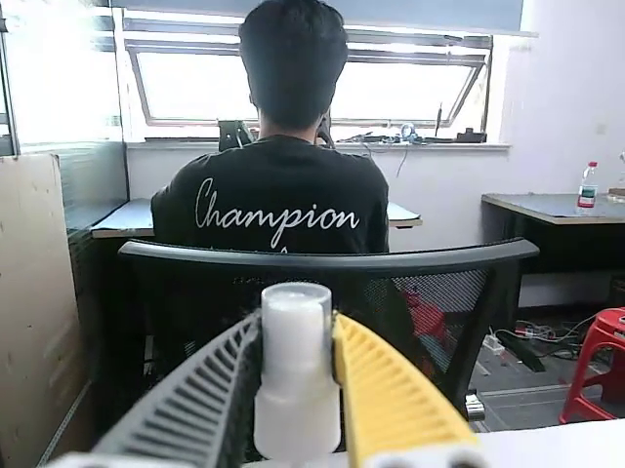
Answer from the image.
Do you think the point at (189, 448) or the chair located at (439, 257) is closer to the camera?
A. the chair located at (439, 257) B. the point at (189, 448)
B

quick q: the point at (544, 261) under 5 m from the cam?
A. Yes B. No
A

Who's farther from the camera here, the point at (587, 301) or the point at (190, 91)?
A. the point at (190, 91) B. the point at (587, 301)
B

The point at (489, 204) closer than 1 m to the lens?
A. Yes B. No
B

Does the camera see the point at (110, 197) at a greater distance than the point at (534, 39)?
A. No B. Yes
A

I'm wondering how far the chair located at (439, 257) is from the point at (190, 91).
A. 13.20 m B. 6.80 m C. 3.50 m D. 1.80 m
D

Measure how far the point at (489, 204) and the point at (110, 197) are from each other.
A. 1.80 m B. 3.60 m
A

